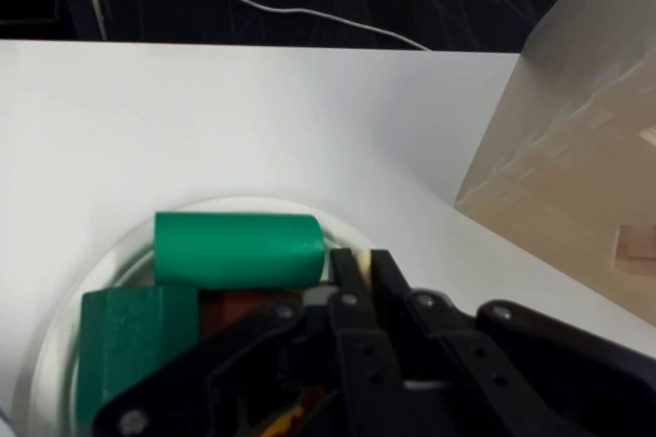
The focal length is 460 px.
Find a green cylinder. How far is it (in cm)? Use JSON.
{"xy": [222, 251], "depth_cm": 16.4}
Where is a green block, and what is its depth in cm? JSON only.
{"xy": [137, 320], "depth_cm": 14.7}
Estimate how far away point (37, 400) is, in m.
0.161
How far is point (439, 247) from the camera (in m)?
0.223
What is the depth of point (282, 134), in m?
0.229
